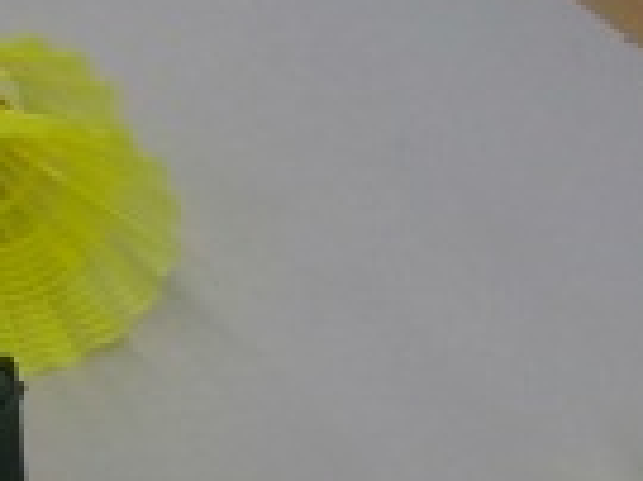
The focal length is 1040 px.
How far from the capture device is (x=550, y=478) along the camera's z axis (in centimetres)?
25.0

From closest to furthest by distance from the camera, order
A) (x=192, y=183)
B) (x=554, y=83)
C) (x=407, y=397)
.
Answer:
(x=407, y=397) < (x=192, y=183) < (x=554, y=83)

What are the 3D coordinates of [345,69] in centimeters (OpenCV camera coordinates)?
(0.7, -5.6, 35.1)

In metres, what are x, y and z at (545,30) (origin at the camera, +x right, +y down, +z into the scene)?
(0.082, -0.076, 0.396)

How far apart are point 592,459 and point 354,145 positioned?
122mm

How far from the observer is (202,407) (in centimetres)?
24.0

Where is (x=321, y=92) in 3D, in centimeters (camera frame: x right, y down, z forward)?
(0.0, -4.6, 33.8)

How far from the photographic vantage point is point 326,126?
1.074 ft

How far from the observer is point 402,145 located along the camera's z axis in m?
0.33

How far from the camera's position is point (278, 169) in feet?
1.01

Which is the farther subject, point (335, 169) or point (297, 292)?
point (335, 169)

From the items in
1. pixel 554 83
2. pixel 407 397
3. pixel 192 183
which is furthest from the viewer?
pixel 554 83

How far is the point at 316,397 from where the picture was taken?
25.0 cm

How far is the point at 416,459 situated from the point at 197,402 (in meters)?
0.05

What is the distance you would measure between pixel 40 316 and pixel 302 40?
0.510 ft

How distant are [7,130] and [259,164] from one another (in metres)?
0.10

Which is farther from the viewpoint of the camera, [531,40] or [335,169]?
[531,40]

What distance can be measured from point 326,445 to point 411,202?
0.10 meters

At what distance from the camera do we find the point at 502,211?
317 mm

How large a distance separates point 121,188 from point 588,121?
7.10 inches

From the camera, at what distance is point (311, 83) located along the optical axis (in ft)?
1.12

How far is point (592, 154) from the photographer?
348mm
